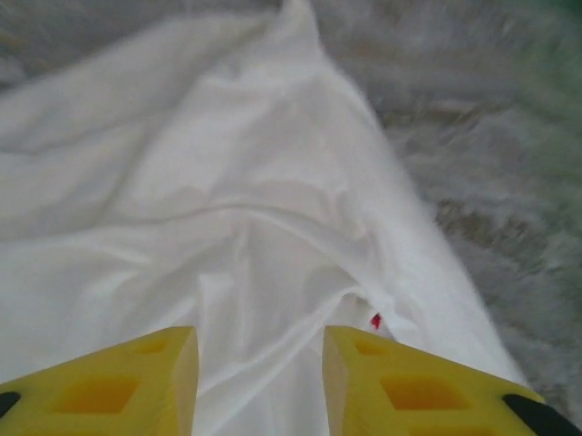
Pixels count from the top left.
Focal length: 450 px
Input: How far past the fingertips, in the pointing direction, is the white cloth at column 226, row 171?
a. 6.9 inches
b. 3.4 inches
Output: a. 6.9 inches
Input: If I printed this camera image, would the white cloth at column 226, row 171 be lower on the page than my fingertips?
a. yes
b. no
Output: b. no
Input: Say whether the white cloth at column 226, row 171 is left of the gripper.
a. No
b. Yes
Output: b. Yes
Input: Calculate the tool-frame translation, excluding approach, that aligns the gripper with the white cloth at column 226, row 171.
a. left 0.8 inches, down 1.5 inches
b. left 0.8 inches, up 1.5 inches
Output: a. left 0.8 inches, down 1.5 inches
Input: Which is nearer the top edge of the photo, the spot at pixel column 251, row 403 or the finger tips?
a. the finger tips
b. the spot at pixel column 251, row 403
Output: a. the finger tips
